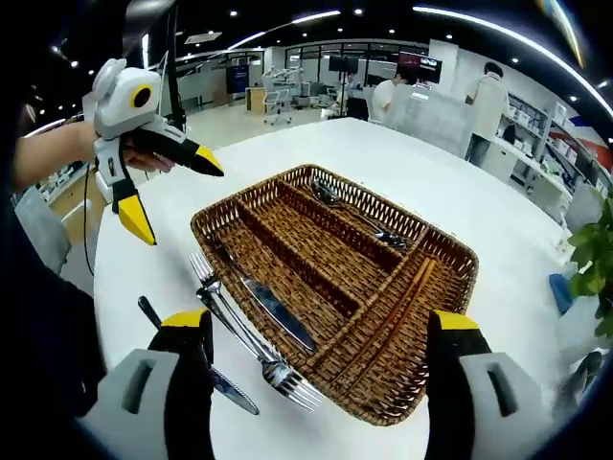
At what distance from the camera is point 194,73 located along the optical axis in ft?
12.60

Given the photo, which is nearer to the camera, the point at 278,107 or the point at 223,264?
the point at 223,264

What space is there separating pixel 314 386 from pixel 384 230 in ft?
0.81

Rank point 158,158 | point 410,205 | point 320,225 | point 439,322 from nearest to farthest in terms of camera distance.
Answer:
point 439,322, point 158,158, point 320,225, point 410,205

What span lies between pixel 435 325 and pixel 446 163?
702mm

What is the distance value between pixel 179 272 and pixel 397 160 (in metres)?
0.60

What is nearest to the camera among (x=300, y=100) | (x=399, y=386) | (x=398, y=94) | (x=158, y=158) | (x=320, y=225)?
(x=399, y=386)

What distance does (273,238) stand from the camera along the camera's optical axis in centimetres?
25.3

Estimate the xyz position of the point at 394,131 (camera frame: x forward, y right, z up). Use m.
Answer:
(0.844, 0.359, 0.438)

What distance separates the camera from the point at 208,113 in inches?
187.86

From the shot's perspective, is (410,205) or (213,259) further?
(410,205)

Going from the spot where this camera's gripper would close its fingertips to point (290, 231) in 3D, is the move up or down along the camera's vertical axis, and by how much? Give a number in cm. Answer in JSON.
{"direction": "up", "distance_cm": 4.4}

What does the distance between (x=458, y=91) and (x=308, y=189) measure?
492.8 cm

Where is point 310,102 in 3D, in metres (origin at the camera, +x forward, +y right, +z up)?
(4.715, -0.208, 3.265)

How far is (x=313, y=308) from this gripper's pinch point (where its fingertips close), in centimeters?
9.8

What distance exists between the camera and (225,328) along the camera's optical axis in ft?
0.63

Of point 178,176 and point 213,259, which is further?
point 178,176

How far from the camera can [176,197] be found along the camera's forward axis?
382mm

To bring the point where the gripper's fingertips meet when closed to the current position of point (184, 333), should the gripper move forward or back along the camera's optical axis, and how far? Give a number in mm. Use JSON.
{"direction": "back", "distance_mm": 59}

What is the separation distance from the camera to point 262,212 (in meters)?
0.34

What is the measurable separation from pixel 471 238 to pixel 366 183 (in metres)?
0.26

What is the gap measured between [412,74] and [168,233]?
3.01 m

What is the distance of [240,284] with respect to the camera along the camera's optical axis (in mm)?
233

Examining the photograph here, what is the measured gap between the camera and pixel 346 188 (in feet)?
1.15

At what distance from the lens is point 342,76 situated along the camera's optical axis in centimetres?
340.5

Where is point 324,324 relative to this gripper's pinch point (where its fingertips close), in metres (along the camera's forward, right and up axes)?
(0.072, -0.005, -0.054)

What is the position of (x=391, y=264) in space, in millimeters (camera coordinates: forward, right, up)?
(240, 92, -51)
